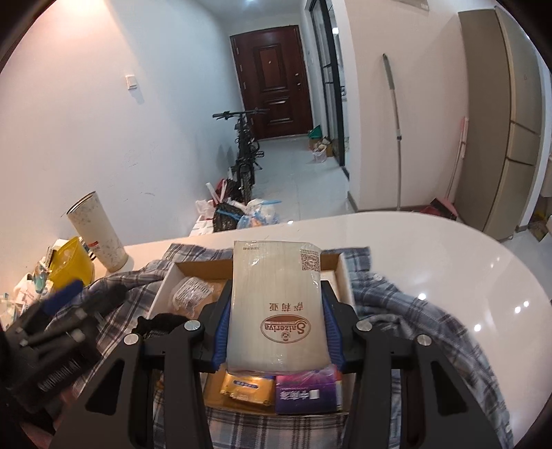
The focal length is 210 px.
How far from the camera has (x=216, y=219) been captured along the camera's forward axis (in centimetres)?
139.4

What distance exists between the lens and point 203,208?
5.192 ft

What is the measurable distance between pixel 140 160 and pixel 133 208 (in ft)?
0.906

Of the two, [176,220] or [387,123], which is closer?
[387,123]

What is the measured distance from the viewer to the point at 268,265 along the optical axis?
11.2cm

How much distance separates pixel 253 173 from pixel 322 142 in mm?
1389

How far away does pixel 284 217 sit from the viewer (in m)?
1.727

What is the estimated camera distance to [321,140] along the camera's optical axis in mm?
2724

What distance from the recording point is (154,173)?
109.7 centimetres

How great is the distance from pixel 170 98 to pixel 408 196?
6.274 ft

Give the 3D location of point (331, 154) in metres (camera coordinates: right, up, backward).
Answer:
(0.749, 1.008, -2.609)

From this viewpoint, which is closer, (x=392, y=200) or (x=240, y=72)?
(x=392, y=200)

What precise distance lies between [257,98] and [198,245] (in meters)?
3.775

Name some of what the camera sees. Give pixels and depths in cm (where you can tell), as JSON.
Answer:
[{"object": "box", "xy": [204, 266], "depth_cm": 28.5}, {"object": "plaid shirt", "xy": [407, 311], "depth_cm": 18.6}, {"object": "white round table", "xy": [449, 249], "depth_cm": 27.5}, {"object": "gold pack", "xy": [247, 387], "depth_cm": 16.0}, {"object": "clear plastic packet", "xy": [191, 294]}, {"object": "purple carton", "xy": [307, 394], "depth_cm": 13.1}]

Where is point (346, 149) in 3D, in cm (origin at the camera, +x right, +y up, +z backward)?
(84.6, 96.0, -229.4)

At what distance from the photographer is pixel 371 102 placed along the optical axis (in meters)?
1.010

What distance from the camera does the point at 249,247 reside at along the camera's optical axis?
4.74 inches

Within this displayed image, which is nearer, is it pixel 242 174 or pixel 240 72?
pixel 242 174
